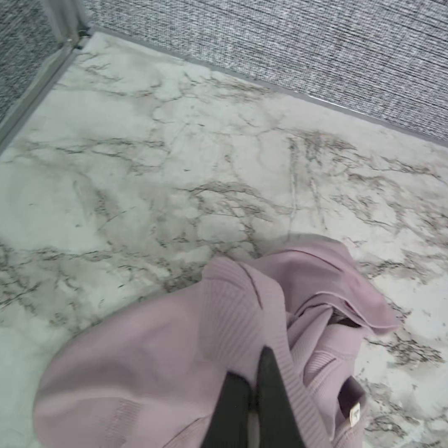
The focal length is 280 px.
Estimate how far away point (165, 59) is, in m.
0.433
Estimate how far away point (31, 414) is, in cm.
23.0
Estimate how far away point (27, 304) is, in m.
0.261
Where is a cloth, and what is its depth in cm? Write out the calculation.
Pixel: (131, 384)
Edge pixels: (67, 344), (360, 344)
Apparent size = 360 - 67 = 293 px
Physical size ~ 26.8 cm
Distance = focal length * physical size / apparent size = 280 * 26.8 / 293 = 25.6 cm
